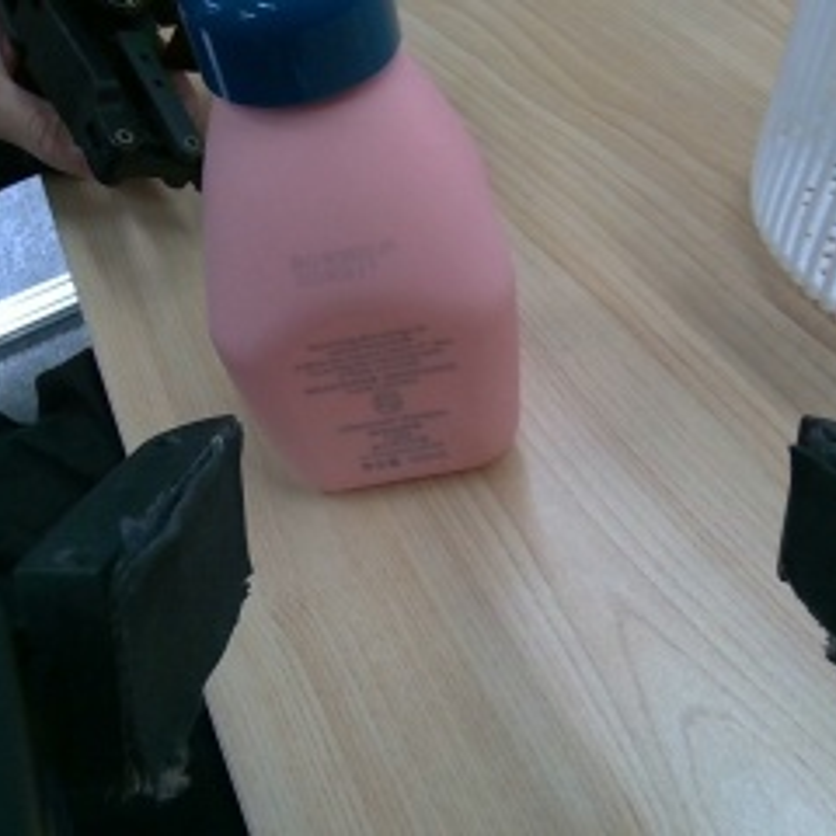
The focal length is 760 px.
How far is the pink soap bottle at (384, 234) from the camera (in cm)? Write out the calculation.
Physical size ≈ 6.1 cm
Opposite edges: (206, 250), (501, 225)
Size in pixels = √((501 − 206)² + (250 − 225)²) = 296 px
Distance from the camera = focal length × physical size ÷ size in pixels = 760 × 6.1 ÷ 296 = 15.7 cm
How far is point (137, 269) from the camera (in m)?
0.287
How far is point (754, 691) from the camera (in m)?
0.172
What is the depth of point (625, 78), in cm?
32.3
